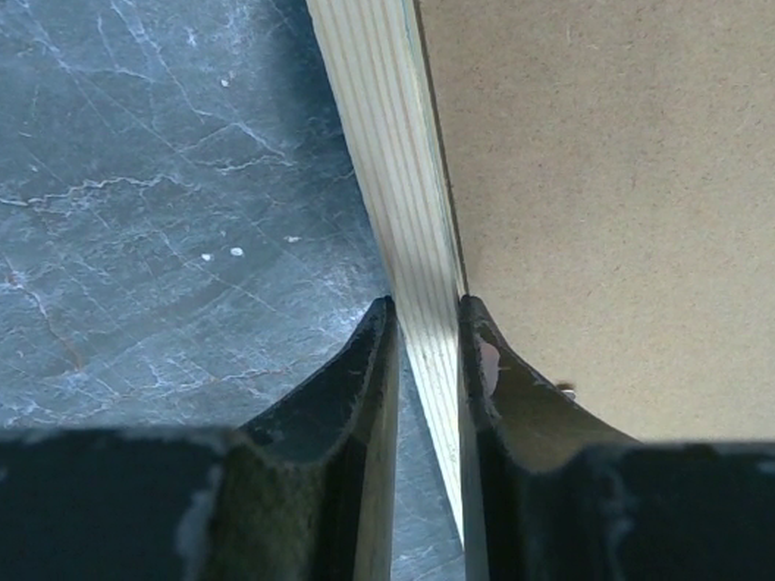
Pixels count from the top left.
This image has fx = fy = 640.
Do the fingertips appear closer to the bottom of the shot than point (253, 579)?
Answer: No.
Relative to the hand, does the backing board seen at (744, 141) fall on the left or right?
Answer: From what I can see, right.
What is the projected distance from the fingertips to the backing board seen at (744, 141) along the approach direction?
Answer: Roughly 2.4 cm ahead of the tips.
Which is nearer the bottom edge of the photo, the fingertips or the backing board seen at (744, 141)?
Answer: The fingertips are closer to the bottom edge than the backing board seen at (744, 141).
